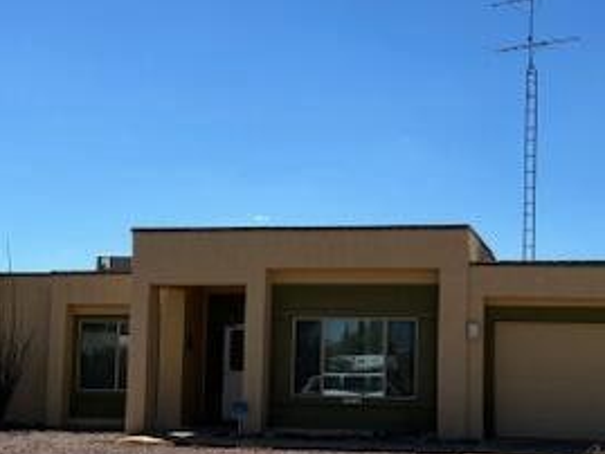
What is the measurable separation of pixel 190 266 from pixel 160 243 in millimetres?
701

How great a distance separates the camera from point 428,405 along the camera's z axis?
22.1 metres

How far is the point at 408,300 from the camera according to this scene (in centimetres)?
2235

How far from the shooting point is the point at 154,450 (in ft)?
64.4

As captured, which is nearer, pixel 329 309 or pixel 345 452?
pixel 345 452

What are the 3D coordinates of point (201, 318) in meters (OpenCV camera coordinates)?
(-2.04, 1.85, 25.10)

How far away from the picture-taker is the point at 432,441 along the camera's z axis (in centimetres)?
2088

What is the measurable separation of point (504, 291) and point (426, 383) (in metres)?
2.24

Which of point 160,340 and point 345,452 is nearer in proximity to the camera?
point 345,452

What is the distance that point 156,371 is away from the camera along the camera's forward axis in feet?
76.5

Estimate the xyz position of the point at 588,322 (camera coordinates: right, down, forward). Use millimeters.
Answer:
(5057, 1694, 21685)

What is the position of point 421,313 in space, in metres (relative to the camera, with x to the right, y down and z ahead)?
(2.15, 1.57, 22.25)

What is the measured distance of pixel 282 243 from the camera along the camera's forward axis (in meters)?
22.4

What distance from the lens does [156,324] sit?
2341 centimetres

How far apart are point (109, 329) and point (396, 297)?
21.1 feet

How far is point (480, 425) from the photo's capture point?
2137 centimetres

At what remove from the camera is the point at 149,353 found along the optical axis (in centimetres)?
2310

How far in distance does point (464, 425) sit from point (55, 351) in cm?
878

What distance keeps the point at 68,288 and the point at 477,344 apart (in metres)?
8.66

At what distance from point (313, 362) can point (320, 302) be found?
3.71 ft

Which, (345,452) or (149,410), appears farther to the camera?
(149,410)
